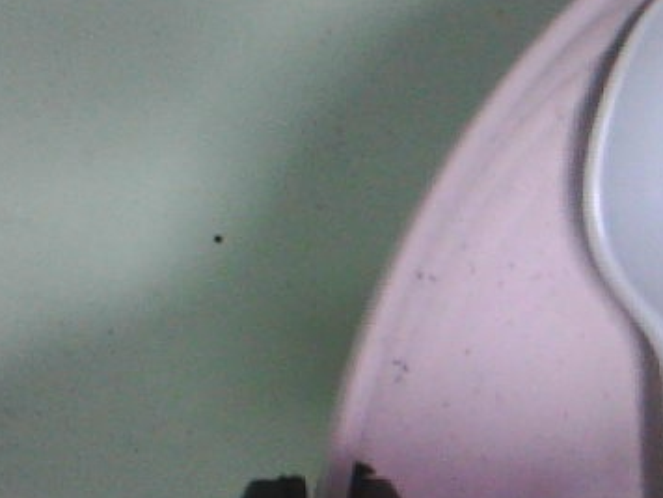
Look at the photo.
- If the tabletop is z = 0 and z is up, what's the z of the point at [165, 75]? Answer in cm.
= 0.0
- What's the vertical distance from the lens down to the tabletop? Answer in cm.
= 18.2
